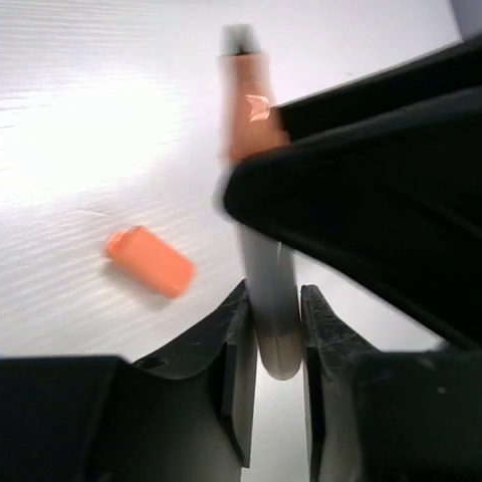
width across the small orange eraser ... 0.023 meters
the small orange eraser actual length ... 0.047 meters
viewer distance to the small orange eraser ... 0.198 meters
